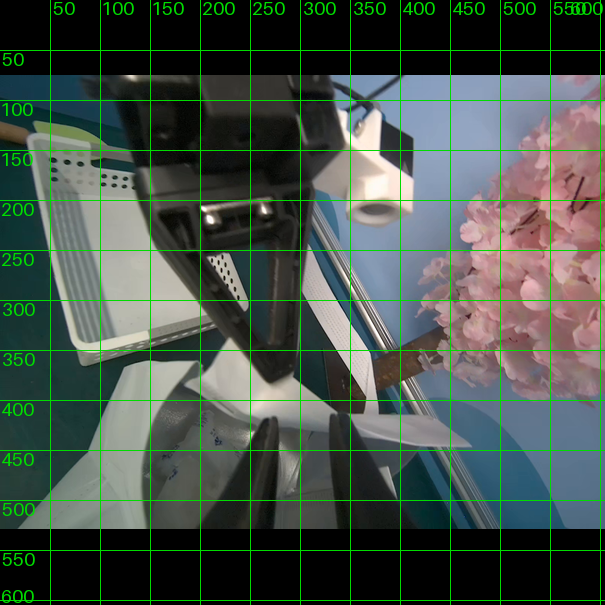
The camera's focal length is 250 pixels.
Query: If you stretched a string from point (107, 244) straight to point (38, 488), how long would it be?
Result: 11.7 in.
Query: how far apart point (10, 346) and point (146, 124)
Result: 14.4 in.
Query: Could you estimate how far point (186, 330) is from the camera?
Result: 13.3 in.
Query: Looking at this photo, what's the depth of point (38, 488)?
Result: 10.0 in.
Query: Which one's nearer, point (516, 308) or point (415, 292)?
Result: Point (516, 308).
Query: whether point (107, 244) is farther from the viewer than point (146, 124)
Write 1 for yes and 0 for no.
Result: 1
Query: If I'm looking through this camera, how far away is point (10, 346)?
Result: 11.2 in.
